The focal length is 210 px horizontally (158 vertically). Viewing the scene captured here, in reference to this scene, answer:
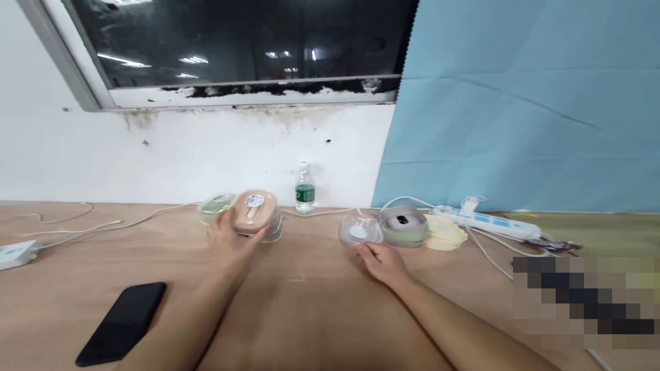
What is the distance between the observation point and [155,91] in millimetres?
544

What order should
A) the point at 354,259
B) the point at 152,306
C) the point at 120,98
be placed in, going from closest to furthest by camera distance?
the point at 152,306
the point at 354,259
the point at 120,98

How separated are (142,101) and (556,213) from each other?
1.369 metres

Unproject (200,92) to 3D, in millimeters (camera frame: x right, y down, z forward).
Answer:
(-364, -346, 556)

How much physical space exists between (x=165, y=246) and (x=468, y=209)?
86.9 centimetres

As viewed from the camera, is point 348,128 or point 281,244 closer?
point 281,244

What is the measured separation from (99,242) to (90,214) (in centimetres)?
28.6

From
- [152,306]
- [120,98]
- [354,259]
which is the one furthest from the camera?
[120,98]

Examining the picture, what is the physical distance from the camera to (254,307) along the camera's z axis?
1.118ft

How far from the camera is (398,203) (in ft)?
2.453

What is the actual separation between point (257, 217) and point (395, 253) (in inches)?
11.53

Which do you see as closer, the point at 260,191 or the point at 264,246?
the point at 260,191

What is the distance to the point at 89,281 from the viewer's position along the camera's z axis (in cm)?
34.0

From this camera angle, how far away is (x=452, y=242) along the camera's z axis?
546 mm

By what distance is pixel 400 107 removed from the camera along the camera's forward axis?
0.584 m

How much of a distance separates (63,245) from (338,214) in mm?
805

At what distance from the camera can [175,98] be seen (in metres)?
0.555

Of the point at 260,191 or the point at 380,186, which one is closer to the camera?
the point at 260,191

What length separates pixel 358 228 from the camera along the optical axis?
55.5 centimetres

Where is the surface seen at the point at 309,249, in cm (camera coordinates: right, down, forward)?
(-5.3, 21.6, 51.5)

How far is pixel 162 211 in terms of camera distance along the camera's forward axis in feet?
2.069

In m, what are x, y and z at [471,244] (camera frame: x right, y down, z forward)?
(0.347, 0.198, 0.583)

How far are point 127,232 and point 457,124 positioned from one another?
1.014m
